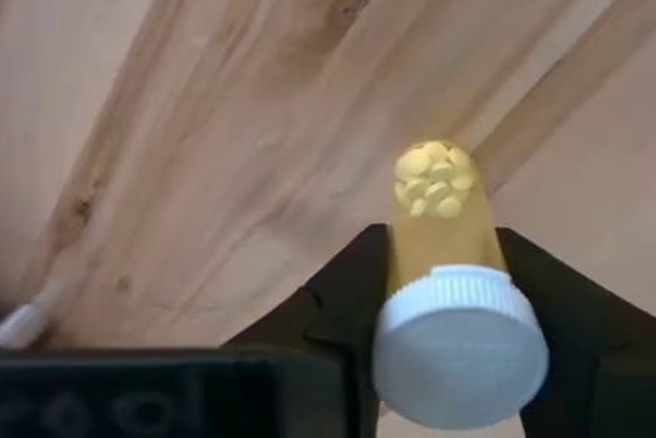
Q: Does the small amber pill bottle at (441, 219) fall inside the right half of the frame?
A: Yes
Q: Cropping slivers off the image's lower edge, which object is lost sooner, the small amber pill bottle at (441, 219) or the white cap at (459, 345)?
A: The white cap
